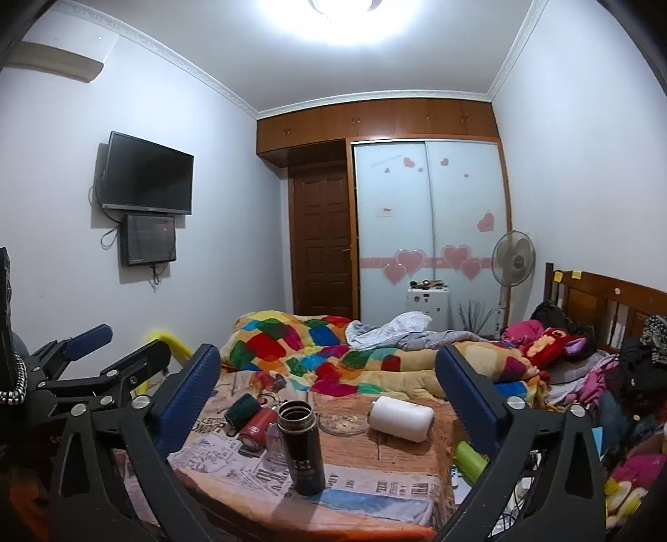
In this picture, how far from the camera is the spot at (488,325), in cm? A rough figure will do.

About 203 centimeters.

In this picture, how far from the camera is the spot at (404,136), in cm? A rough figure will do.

About 208 centimeters.

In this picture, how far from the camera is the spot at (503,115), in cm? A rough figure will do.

About 159 centimeters.

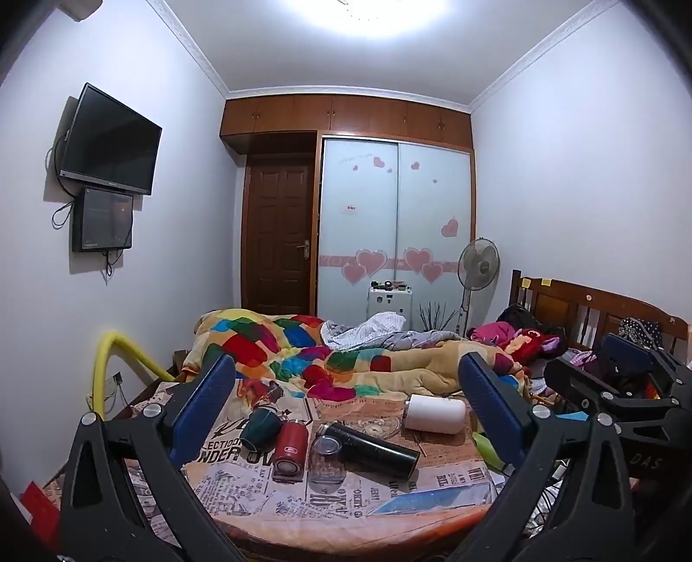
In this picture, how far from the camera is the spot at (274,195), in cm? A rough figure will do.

About 286 centimeters.

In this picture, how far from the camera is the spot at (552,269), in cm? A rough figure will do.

About 129 centimeters.

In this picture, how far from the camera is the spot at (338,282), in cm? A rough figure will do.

About 242 centimeters.

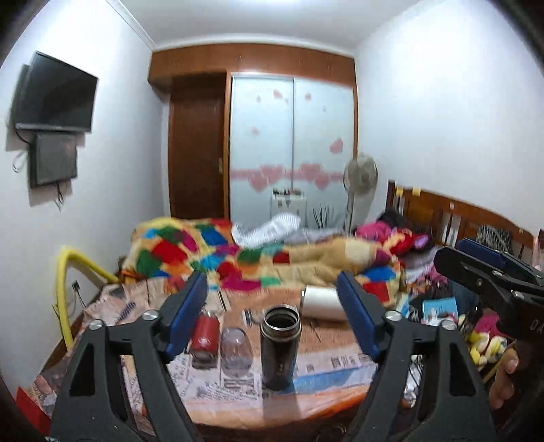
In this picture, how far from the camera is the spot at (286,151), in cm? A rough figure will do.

About 224 centimeters.

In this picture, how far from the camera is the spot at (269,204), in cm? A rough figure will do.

About 237 centimeters.

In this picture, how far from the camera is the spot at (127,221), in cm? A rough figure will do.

About 173 centimeters.

